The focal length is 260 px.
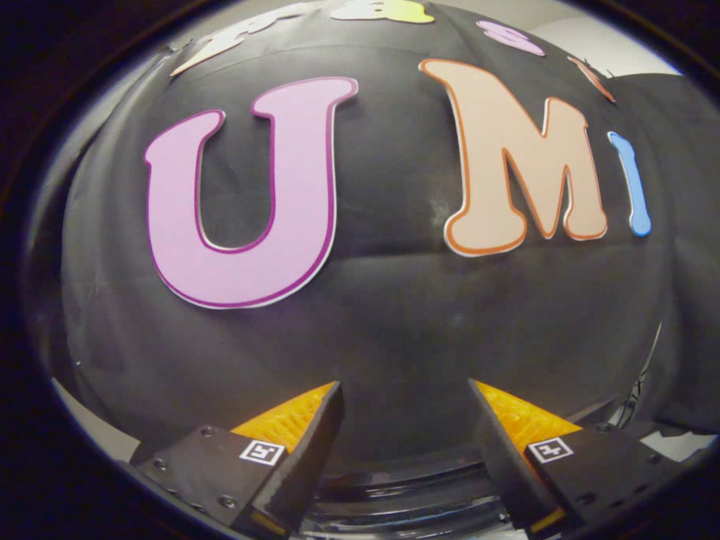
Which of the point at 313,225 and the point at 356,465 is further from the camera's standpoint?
the point at 356,465

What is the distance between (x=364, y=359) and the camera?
274 millimetres

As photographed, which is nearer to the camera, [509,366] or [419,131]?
[419,131]

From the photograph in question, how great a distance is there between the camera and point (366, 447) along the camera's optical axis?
0.290 metres

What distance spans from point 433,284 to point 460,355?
11.1cm

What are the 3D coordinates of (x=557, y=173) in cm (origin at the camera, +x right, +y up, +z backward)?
(25.5, 16.0, -25.0)

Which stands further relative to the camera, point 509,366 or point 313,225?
point 509,366

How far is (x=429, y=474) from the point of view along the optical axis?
26.7 centimetres

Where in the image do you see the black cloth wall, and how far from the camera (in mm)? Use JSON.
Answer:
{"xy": [389, 322], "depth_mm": 270}

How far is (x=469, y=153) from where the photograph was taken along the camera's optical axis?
24.0 cm

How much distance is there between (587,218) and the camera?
0.266 m

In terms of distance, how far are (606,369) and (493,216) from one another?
1.532 ft

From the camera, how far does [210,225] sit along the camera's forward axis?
25.3cm

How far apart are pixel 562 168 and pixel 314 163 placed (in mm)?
326

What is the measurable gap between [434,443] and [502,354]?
19.5 cm

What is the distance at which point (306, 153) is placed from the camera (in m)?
0.246

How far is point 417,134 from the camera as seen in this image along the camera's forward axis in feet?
0.812

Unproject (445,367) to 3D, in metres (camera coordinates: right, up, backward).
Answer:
(0.100, -0.137, -0.280)
